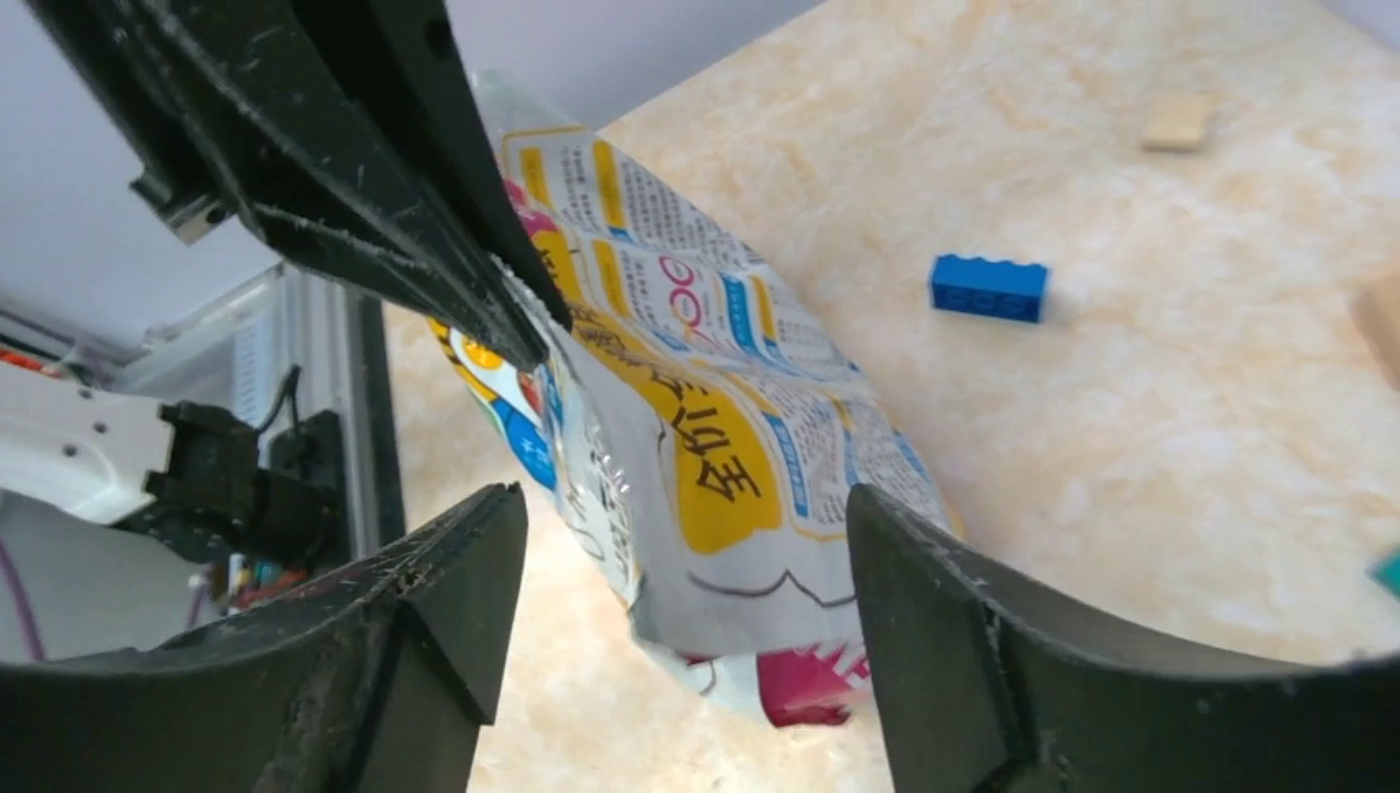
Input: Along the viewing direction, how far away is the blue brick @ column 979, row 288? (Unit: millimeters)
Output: It's about 411 millimeters away.
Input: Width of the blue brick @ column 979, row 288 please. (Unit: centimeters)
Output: I'd estimate 3.2 centimeters.
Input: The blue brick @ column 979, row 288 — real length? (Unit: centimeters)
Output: About 6.2 centimeters, I think.
